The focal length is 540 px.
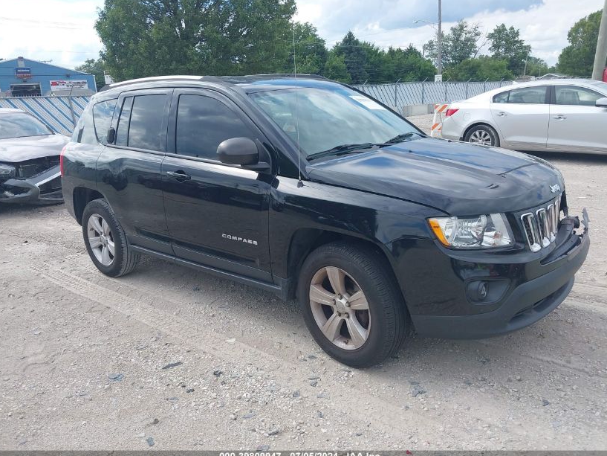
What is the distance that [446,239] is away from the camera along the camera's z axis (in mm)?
2985

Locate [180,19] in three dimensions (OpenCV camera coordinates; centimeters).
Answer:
(-596, -1011, 2609)

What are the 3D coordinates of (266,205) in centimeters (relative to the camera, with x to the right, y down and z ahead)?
(-26, -15, 371)

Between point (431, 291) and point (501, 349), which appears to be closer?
point (431, 291)

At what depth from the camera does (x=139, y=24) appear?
26.2 meters

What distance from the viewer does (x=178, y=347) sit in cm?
401

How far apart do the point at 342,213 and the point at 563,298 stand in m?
1.59

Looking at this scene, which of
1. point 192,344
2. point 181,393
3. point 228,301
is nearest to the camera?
point 181,393

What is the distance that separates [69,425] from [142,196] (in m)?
2.10

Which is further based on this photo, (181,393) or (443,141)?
(443,141)

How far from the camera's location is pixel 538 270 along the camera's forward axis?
310cm

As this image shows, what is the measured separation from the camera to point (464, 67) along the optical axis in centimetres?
7328

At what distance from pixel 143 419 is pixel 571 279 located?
2.89 meters

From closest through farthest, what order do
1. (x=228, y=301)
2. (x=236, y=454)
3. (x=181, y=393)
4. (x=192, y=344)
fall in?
1. (x=236, y=454)
2. (x=181, y=393)
3. (x=192, y=344)
4. (x=228, y=301)

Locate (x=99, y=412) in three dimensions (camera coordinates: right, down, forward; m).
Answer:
(-1.24, 1.12, 3.27)

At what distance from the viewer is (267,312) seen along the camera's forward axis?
453 centimetres

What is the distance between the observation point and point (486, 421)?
2.96 metres

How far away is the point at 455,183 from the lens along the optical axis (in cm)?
318

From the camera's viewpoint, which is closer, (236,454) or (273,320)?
(236,454)

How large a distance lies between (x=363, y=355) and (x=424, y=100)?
35.6 m

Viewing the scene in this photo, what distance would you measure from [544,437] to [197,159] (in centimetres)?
300

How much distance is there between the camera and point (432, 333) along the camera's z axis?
3.16 m

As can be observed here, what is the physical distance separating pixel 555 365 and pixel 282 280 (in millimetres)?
1871
